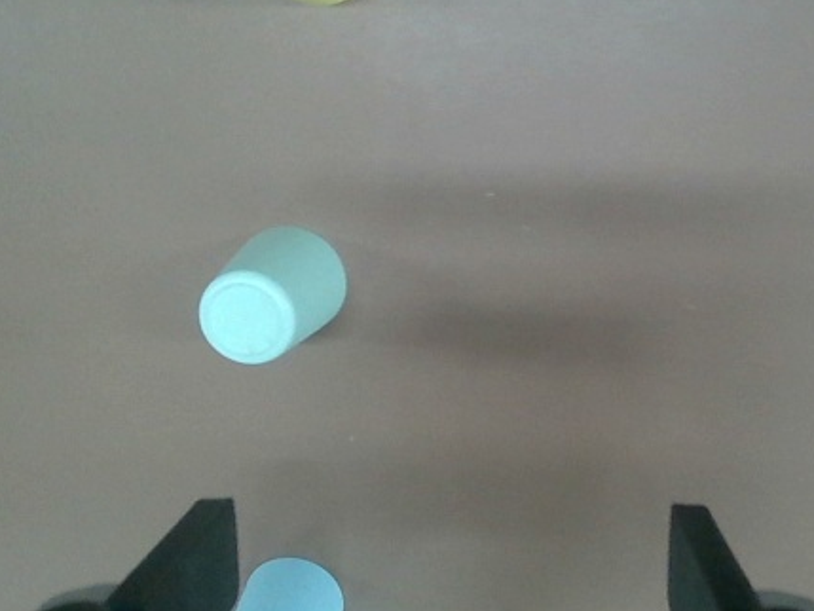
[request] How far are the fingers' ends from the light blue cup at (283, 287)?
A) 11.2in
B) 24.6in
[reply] A
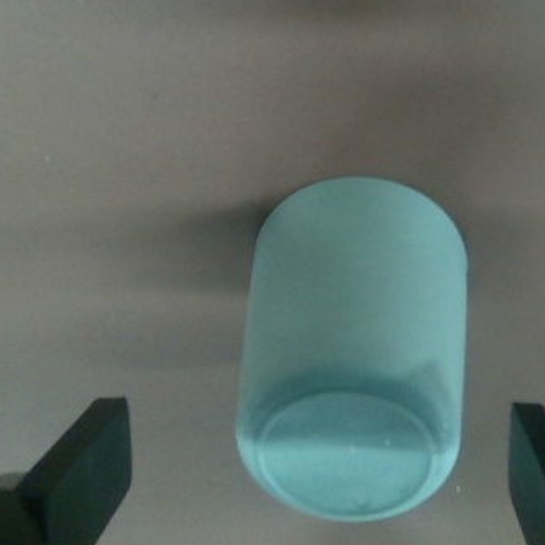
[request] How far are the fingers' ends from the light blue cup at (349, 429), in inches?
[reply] 0.5in
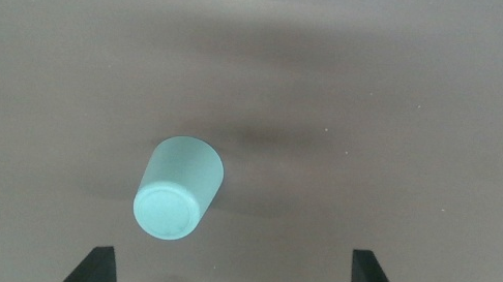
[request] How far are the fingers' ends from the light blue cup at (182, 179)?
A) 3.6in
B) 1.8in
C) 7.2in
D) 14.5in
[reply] C
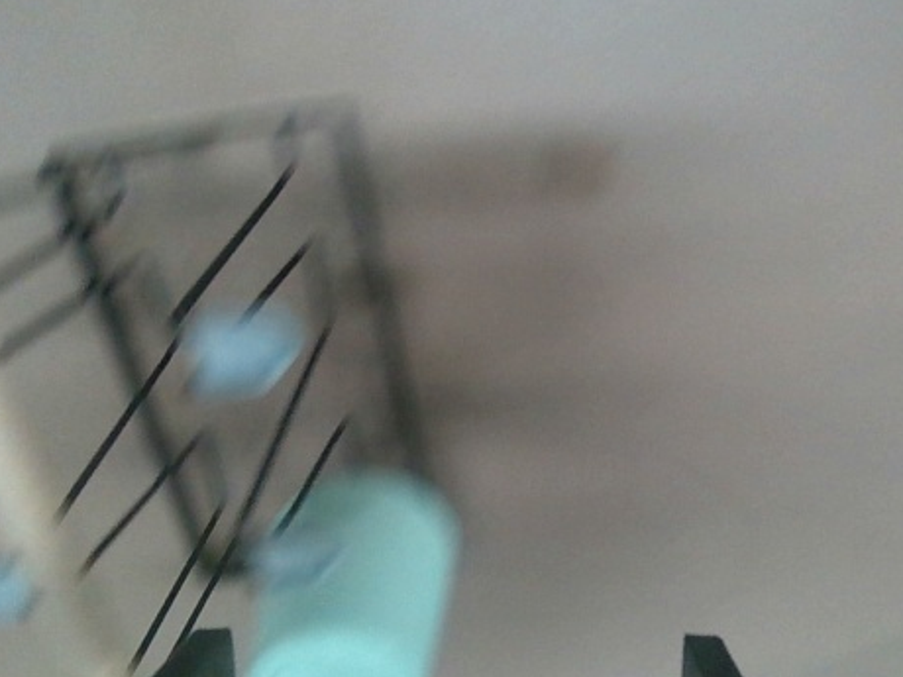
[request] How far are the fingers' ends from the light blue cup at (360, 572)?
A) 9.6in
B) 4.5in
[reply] B
